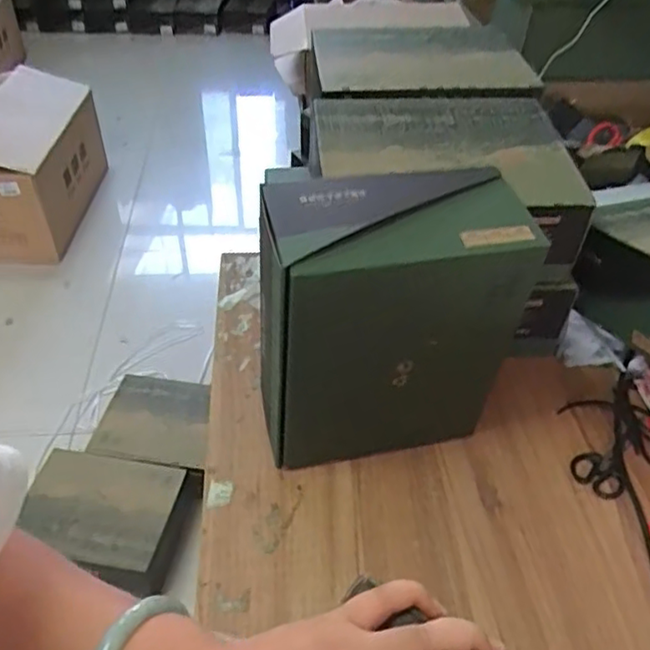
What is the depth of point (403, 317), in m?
0.652
